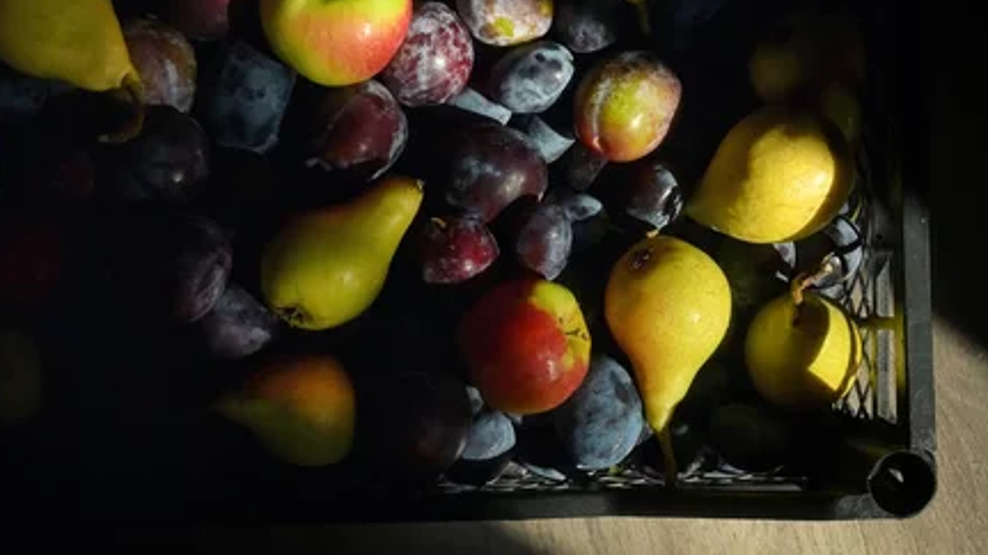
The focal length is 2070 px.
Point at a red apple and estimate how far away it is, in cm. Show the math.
Pixel: (335, 12)
Edges: (260, 14), (411, 8)
Apparent span = √((411 - 260)² + (14 - 8)²) = 151 px
Real span ≈ 7.0 cm
Distance from the camera = focal length × real span / apparent span = 2070 × 7.0 / 151 = 96.0 cm
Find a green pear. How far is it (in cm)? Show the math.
Pixel: (338, 255)
Edges: (273, 310), (418, 182)
Apparent span = √((418 - 273)² + (310 - 182)²) = 193 px
Real span ≈ 9.0 cm
Distance from the camera = focal length × real span / apparent span = 2070 × 9.0 / 193 = 96.5 cm
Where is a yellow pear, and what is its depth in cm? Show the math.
Pixel: (665, 322)
Edges: (668, 237), (670, 480)
Apparent span = √((670 - 668)² + (480 - 237)²) = 243 px
Real span ≈ 11.5 cm
Distance from the camera = focal length × real span / apparent span = 2070 × 11.5 / 243 = 98.0 cm
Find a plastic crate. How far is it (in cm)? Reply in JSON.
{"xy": [872, 294], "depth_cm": 103.2}
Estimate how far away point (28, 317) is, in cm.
96.9
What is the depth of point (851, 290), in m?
1.047
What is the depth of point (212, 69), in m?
0.987
